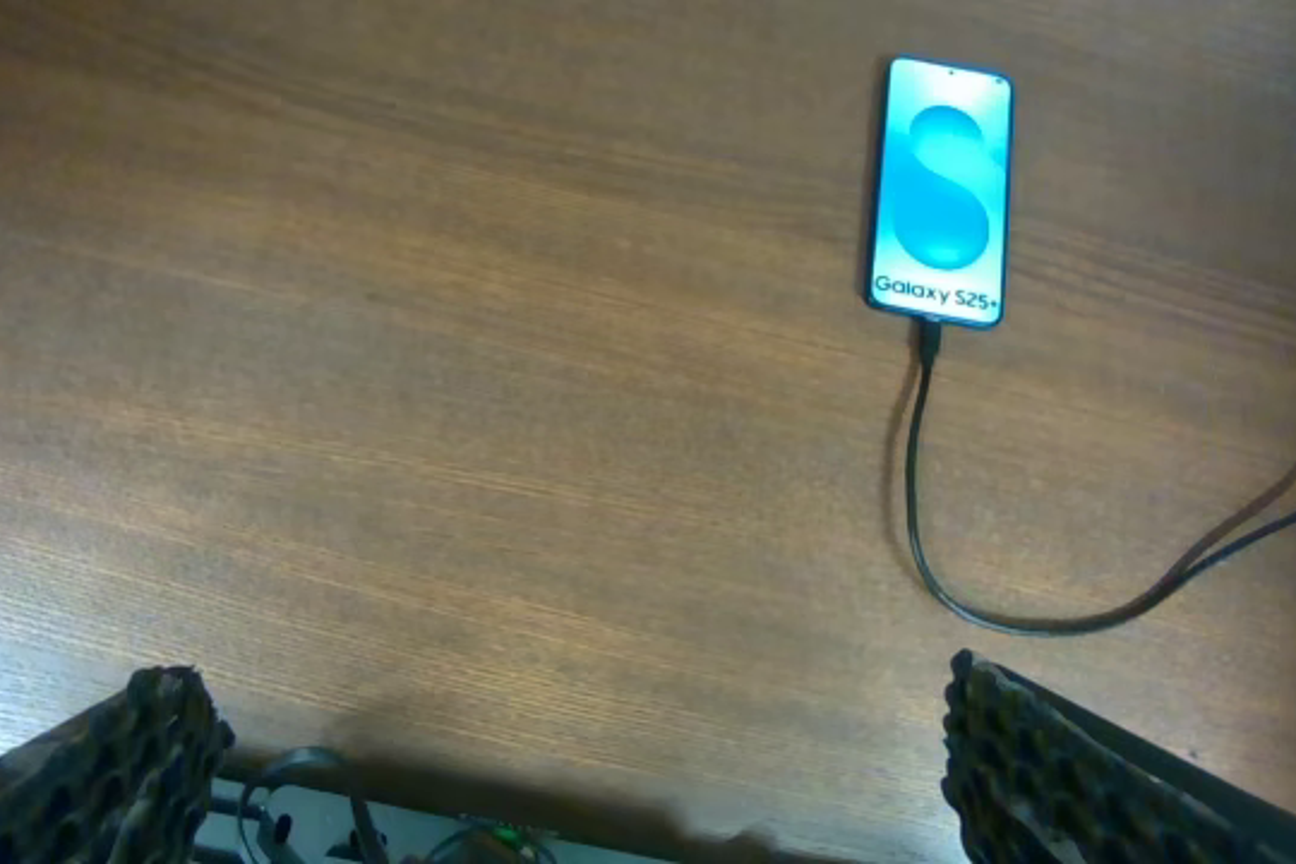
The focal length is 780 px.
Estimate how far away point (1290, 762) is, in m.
0.389
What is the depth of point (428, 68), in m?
0.425
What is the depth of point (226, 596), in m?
0.359
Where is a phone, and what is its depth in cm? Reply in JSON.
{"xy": [949, 118], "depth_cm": 44.0}
